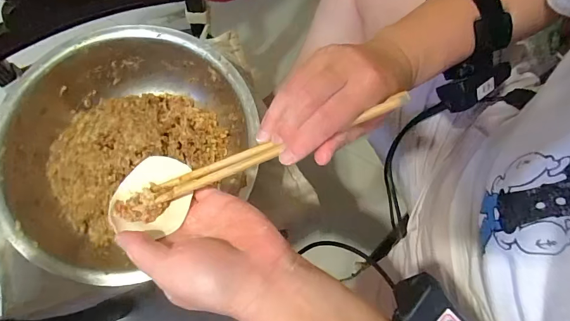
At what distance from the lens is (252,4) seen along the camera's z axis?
1.186 meters

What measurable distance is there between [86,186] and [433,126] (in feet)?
1.549

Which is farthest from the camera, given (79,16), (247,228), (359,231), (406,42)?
(359,231)

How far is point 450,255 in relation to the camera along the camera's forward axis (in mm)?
351

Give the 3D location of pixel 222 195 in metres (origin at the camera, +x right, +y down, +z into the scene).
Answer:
(-0.050, 0.028, 0.289)

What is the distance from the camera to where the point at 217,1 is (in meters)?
1.143

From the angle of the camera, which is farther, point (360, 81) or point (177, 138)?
point (177, 138)

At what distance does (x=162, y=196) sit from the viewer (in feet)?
0.952

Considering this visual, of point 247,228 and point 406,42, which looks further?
point 406,42

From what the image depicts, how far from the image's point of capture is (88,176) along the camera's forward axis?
492mm

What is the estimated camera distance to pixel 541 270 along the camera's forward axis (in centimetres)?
24.3

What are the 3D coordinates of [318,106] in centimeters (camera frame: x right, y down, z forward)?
(2.4, -3.8, 25.4)

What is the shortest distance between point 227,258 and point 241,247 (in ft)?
0.050

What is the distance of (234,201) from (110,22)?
0.496 m

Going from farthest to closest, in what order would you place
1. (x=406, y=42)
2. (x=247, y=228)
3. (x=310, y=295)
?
(x=406, y=42) > (x=247, y=228) > (x=310, y=295)

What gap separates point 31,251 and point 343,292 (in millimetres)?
376

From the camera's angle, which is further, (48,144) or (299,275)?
(48,144)

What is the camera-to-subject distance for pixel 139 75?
1.868 ft

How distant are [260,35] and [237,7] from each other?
0.116 meters

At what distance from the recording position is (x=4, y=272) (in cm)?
50.9

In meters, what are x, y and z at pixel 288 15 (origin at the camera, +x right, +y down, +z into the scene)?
(0.011, -0.499, 1.238)

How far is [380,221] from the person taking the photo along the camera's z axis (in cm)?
97.1

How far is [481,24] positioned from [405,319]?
25.2 cm
